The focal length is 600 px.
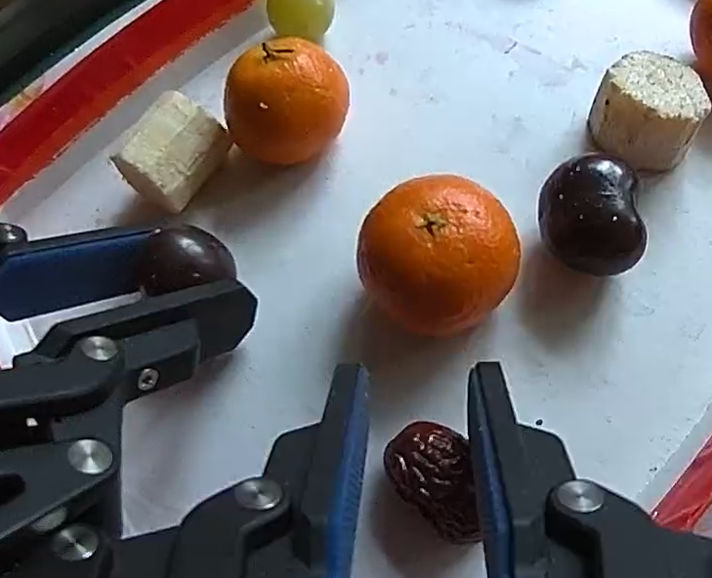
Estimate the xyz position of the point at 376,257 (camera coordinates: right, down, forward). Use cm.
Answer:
(0.4, -0.7, 12.8)

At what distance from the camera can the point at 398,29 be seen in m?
0.19

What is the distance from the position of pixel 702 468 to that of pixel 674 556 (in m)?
0.05

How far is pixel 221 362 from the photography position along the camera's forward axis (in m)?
0.15

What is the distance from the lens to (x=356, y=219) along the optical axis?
0.530 ft

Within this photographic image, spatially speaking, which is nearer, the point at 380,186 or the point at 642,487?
the point at 642,487

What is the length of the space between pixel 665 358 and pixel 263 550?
10.7cm

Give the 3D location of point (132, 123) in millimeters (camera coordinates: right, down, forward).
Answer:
(-78, -55, 192)

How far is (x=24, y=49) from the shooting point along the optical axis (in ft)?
0.72

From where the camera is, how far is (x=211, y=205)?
171 millimetres

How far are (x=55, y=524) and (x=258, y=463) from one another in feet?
0.24

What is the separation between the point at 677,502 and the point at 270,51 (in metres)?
0.15

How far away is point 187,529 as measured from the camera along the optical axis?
0.07m

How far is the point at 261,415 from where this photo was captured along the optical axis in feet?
0.48

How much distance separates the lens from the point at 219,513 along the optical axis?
3.09 inches

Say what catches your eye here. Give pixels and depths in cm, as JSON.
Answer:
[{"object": "wrinkled red date", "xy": [436, 476], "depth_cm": 11.9}]

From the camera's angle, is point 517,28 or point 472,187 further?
point 517,28

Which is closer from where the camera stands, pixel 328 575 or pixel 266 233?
pixel 328 575
